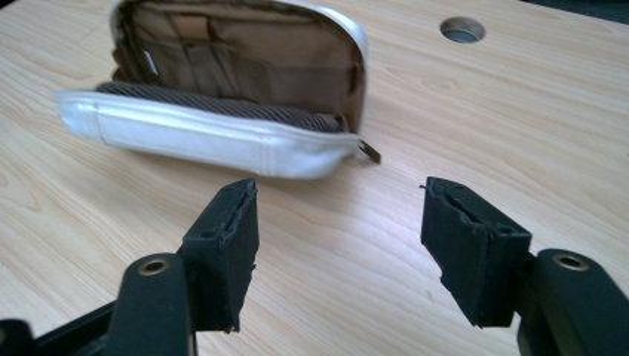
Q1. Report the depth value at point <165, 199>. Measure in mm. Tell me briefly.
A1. That's 265 mm.

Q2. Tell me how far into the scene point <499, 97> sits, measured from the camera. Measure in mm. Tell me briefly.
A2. Somewhere near 306 mm.

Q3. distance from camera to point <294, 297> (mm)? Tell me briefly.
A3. Roughly 220 mm from the viewpoint.

